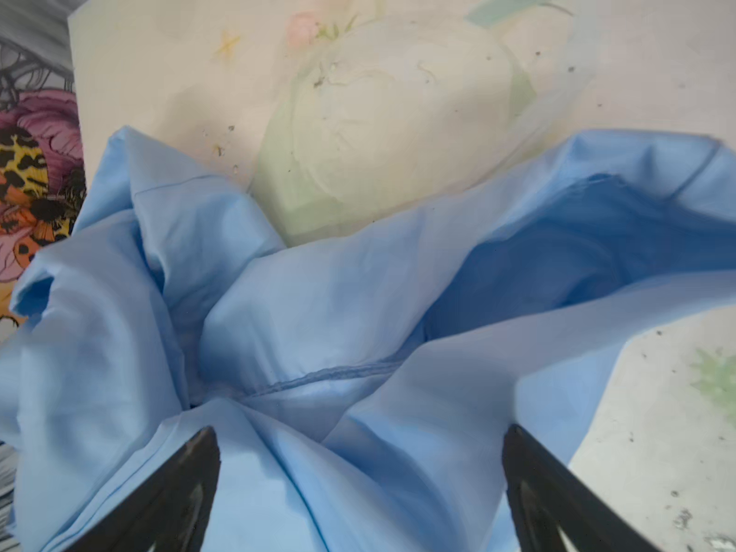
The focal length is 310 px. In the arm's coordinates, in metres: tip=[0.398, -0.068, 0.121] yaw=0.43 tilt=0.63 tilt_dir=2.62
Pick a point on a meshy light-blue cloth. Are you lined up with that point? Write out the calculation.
Meshy light-blue cloth: pixel (359, 356)
Where the gripper would land, going straight down: (427, 363)
Offset right in the picture ≈ -0.027 m
Offset up in the picture ≈ 0.011 m
Picture right, in the arm's axes = (cos(yaw), sin(yaw)) = (cos(0.43), sin(0.43)) = (0.909, 0.417)
Picture up, in the arm's axes = (-sin(yaw), cos(yaw)) = (-0.417, 0.909)
Move = offset right × picture right + offset up × picture up = -0.027 × (0.909, 0.417) + 0.011 × (-0.417, 0.909) = (-0.029, -0.001) m
Goal = tip + move = (0.398, -0.068) + (-0.029, -0.001) = (0.369, -0.069) m
Distance to move = √((-0.029)² + (-0.001)²) = 0.029 m
Lined up (within 0.02 m)? 0.029 ≥ 0.02, so no
